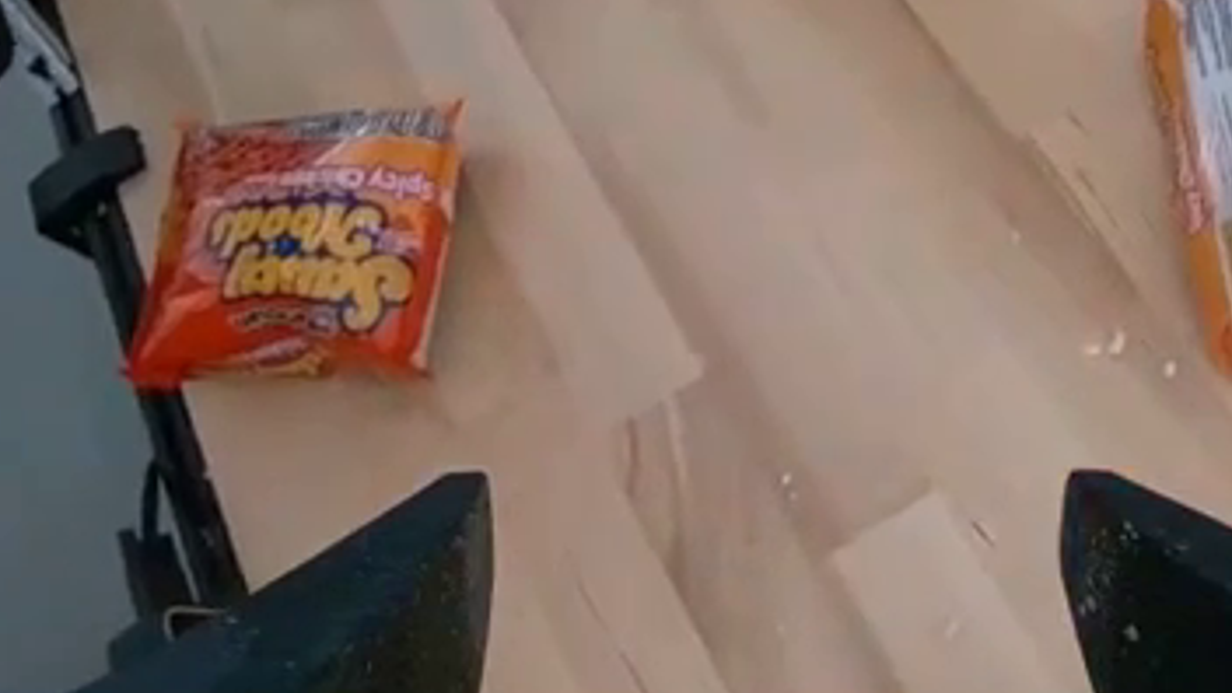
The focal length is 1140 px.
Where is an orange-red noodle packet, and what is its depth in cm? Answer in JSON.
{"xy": [309, 208], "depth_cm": 43.3}
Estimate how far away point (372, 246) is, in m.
0.425
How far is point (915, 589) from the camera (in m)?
0.369
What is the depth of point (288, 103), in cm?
51.8
